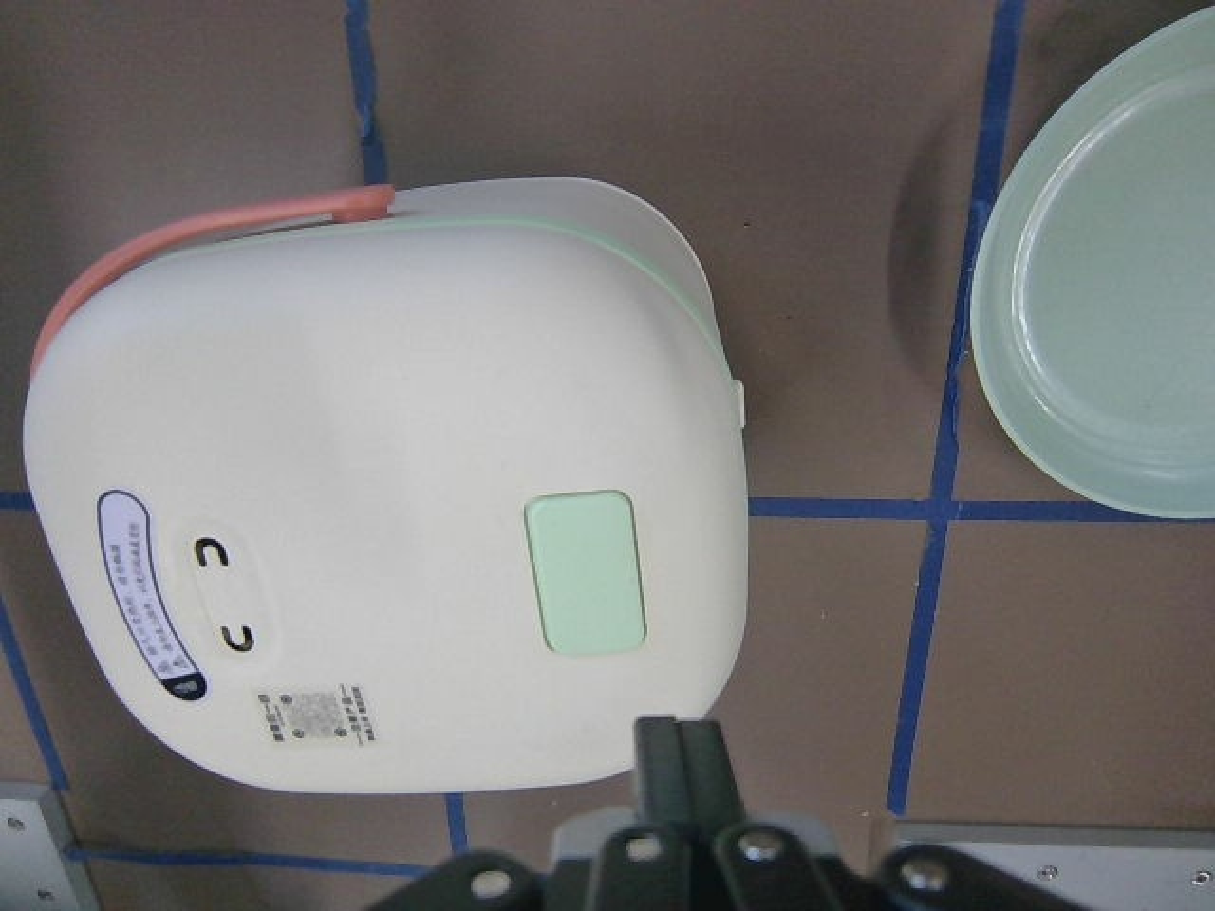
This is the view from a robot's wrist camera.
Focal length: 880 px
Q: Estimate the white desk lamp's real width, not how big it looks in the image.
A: This image doesn't seem to have a white desk lamp in it.
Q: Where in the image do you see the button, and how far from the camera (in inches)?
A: (585,572), 8.3 inches
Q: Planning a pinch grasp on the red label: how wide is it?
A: I can't find the red label in this picture.
